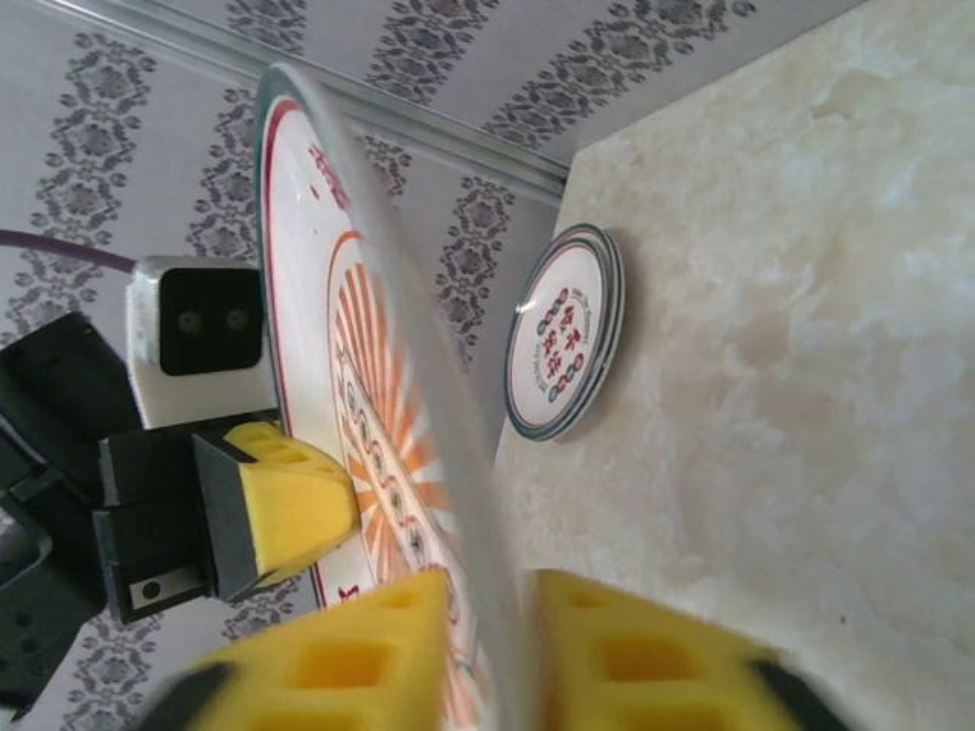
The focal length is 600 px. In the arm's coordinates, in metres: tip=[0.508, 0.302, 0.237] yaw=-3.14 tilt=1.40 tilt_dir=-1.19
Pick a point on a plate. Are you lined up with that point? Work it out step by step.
Plate: at (346, 389)
Spot straight below the gripper: right of the image
Offset right in the image ≈ -0.041 m
Offset up in the image ≈ 0.065 m
Image right, in the arm's axes = (cos(yaw), sin(yaw)) = (cos(-3.14), sin(-3.14)) = (-1.000, -0.002)
Image up, in the arm's axes = (-sin(yaw), cos(yaw)) = (0.002, -1.000)
Move = offset right × image right + offset up × image up = -0.041 × (-1.000, -0.002) + 0.065 × (0.002, -1.000) = (0.041, -0.065) m
Target = tip + move = (0.508, 0.302) + (0.041, -0.065) = (0.549, 0.237) m
Distance to move = √(0.041² + (-0.065)²) = 0.077 m
Lined up (within 0.02 m)? 0.077 ≥ 0.02, so no
